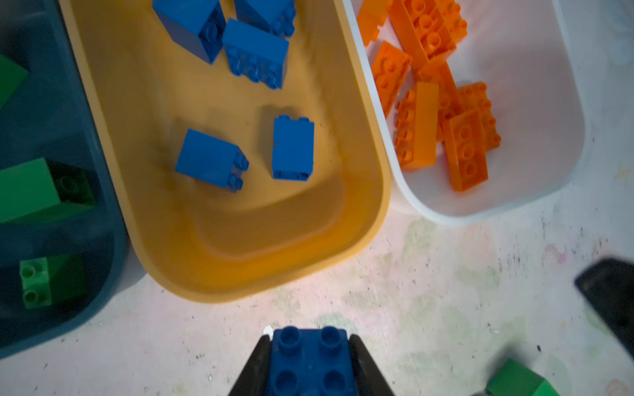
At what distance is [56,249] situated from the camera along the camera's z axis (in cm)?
17.8

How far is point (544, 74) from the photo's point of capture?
177 millimetres

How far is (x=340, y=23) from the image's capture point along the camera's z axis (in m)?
0.14

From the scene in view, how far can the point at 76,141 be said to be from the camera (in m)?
0.18

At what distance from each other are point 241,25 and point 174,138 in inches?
3.86

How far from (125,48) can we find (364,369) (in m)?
0.24

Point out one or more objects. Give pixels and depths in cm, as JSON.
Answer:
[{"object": "yellow tub", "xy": [380, 205], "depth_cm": 14.4}, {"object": "blue brick", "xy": [309, 370], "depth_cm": 7.8}, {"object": "tabletop", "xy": [428, 301], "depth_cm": 22.0}]

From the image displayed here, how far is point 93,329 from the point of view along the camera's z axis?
181 mm

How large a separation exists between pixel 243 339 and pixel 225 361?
0.075 ft

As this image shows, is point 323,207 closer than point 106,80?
No

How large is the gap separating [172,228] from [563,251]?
388 millimetres

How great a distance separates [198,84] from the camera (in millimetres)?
191

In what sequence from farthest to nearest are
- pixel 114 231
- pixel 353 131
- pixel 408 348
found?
pixel 408 348, pixel 353 131, pixel 114 231

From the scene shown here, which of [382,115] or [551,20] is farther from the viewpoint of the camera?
[551,20]

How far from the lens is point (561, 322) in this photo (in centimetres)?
24.0

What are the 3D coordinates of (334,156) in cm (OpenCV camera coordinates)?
(2.3, -4.9, 20.3)

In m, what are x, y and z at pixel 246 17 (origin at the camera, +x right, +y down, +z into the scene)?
(-0.052, -0.151, 0.183)

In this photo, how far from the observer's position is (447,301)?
8.78 inches
